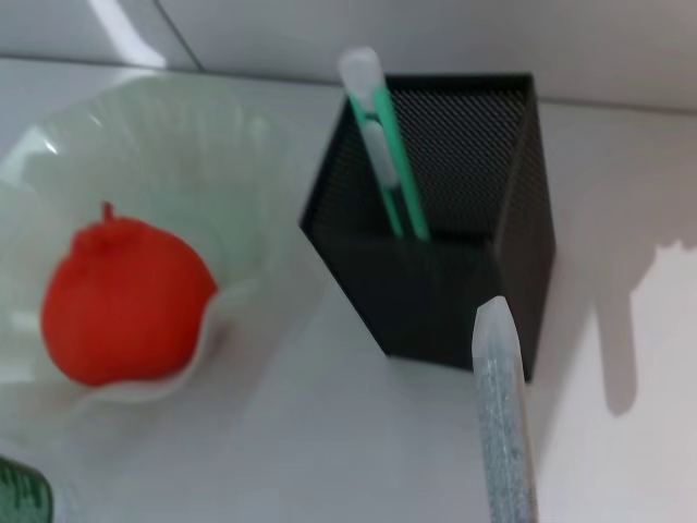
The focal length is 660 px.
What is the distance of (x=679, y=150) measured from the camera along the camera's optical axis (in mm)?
331

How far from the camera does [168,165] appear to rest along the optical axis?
0.42m

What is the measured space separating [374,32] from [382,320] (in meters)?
0.18

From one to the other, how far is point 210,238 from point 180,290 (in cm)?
8.0

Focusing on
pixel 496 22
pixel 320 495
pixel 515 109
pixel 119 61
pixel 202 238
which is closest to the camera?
pixel 515 109

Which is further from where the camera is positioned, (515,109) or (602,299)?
(602,299)

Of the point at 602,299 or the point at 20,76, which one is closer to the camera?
the point at 602,299

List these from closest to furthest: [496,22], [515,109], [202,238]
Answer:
1. [515,109]
2. [496,22]
3. [202,238]

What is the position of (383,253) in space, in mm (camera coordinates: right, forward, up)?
(10, 232, 3)

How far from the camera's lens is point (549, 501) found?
26.7 cm

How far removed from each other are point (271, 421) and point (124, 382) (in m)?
0.07

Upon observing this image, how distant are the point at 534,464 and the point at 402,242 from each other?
12.1 cm

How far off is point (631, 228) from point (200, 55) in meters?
0.31

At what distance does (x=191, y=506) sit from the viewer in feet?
1.04

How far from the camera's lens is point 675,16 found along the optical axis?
0.29 metres

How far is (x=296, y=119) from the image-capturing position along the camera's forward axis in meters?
0.43

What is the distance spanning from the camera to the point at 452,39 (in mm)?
358

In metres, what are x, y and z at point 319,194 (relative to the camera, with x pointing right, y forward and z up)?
(-0.014, 0.247, 0.026)

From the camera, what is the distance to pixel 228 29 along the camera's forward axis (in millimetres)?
430

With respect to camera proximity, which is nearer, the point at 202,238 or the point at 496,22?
the point at 496,22

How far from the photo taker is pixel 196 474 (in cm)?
32.5

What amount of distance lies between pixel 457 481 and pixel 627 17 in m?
0.22

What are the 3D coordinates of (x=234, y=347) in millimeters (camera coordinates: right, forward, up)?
(-66, 357, -45)
